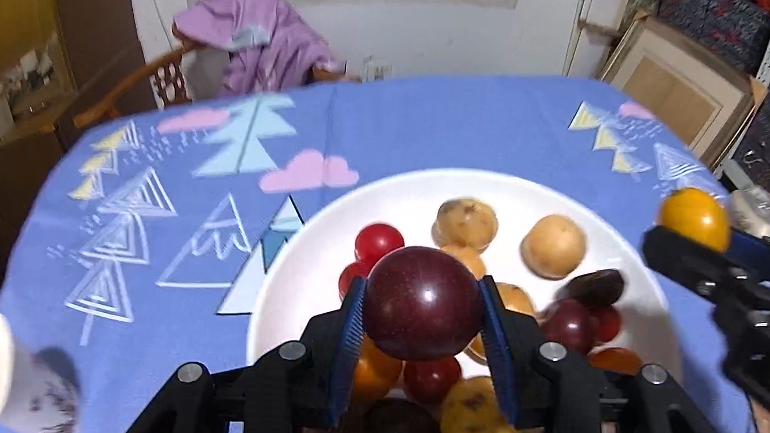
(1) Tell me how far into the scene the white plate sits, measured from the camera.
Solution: The camera is 25.0 cm from the white plate.
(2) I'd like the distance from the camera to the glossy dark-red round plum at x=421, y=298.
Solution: Maybe 9.7 cm.
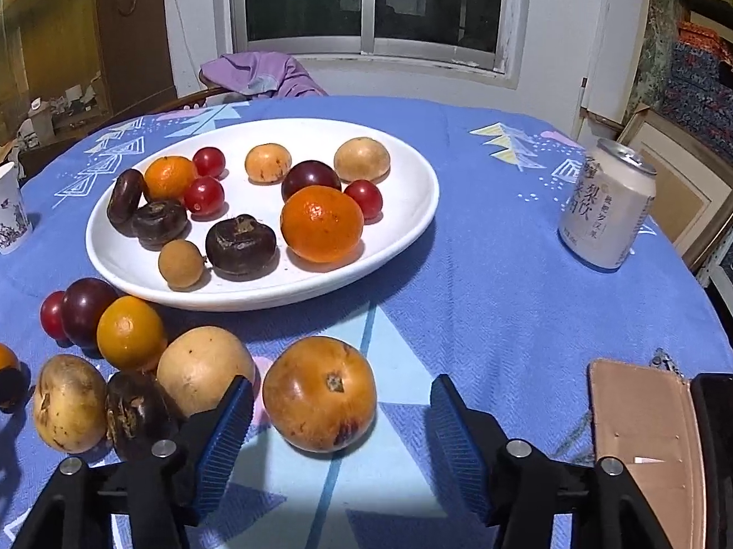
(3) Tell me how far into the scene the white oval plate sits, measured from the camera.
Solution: The camera is 24.0 cm from the white oval plate.
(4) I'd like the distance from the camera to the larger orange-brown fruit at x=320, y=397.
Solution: Maybe 11.5 cm.
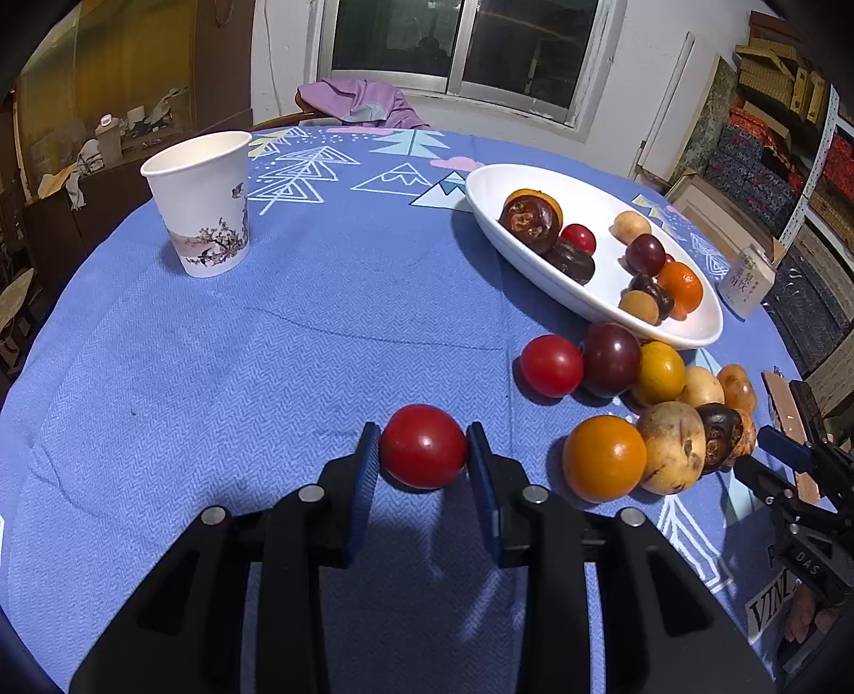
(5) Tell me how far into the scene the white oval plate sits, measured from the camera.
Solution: The camera is 30.8 cm from the white oval plate.
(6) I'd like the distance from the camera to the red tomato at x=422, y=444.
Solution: Maybe 10.8 cm.
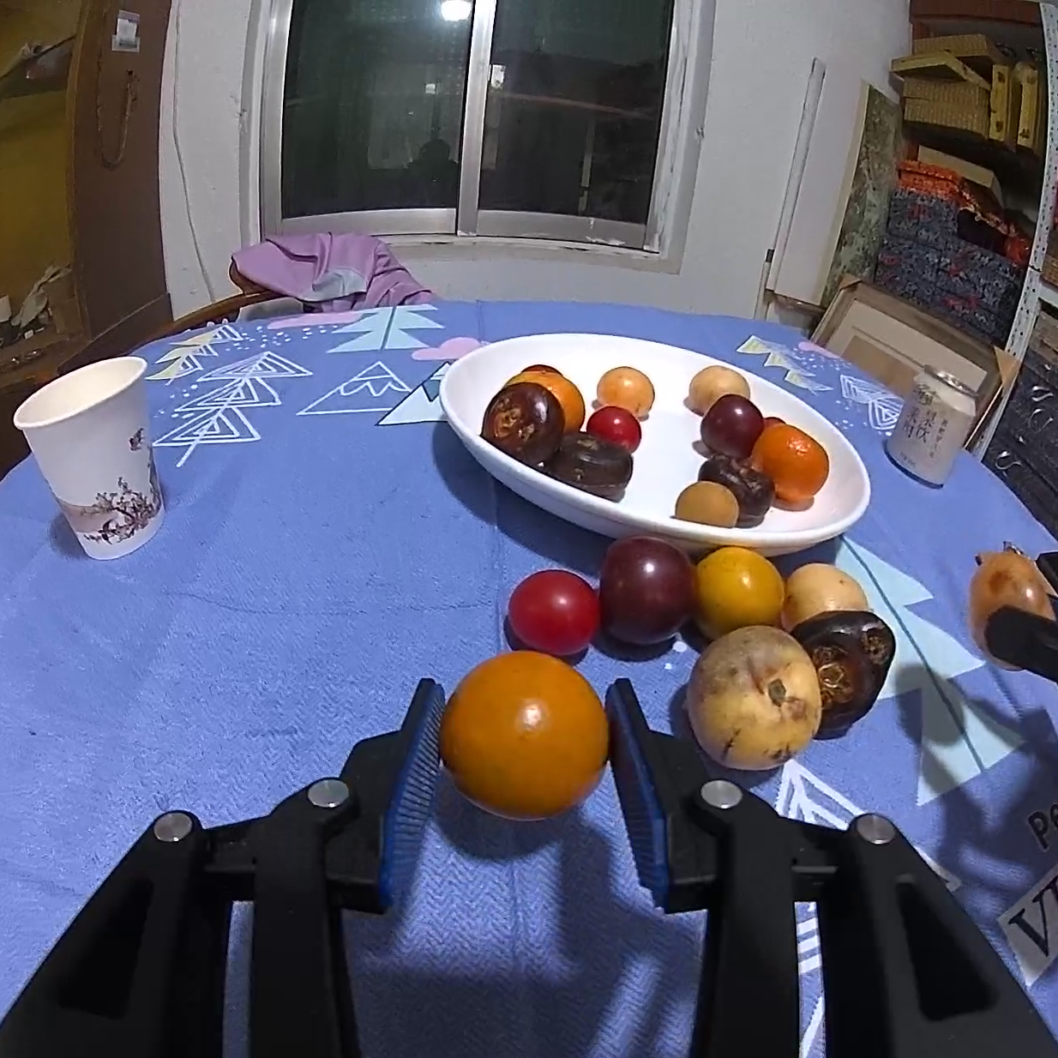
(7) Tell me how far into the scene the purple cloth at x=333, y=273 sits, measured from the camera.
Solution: The camera is 87.7 cm from the purple cloth at x=333, y=273.
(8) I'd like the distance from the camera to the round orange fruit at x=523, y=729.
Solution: Maybe 9.9 cm.
